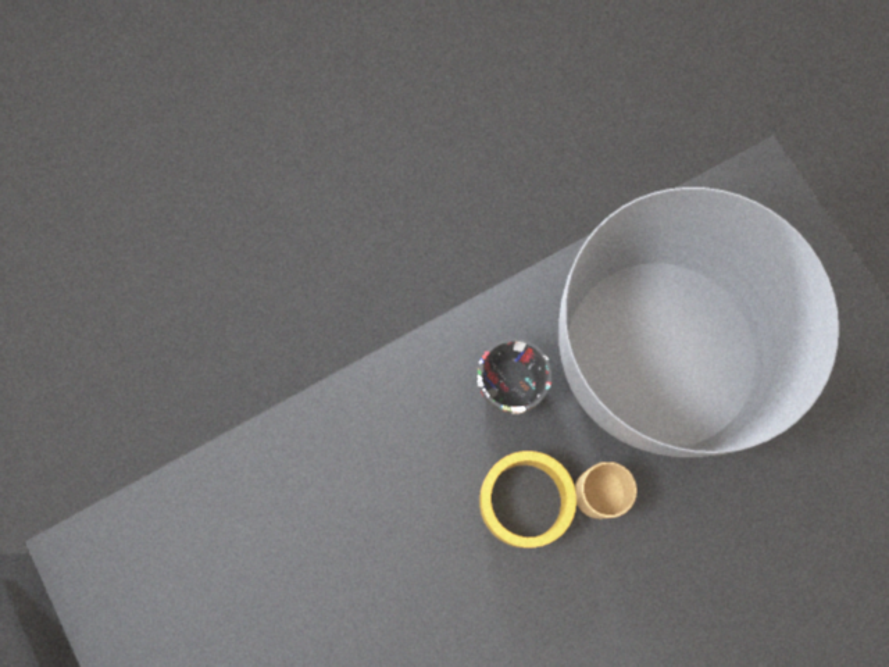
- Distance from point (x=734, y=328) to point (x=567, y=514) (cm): 27.9
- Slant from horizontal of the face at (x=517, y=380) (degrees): 0
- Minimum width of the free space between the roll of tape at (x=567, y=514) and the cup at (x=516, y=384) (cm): 4.0
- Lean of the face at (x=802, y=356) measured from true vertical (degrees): 6
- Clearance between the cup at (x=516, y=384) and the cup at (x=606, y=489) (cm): 8.2
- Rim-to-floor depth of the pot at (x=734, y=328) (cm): 16.0
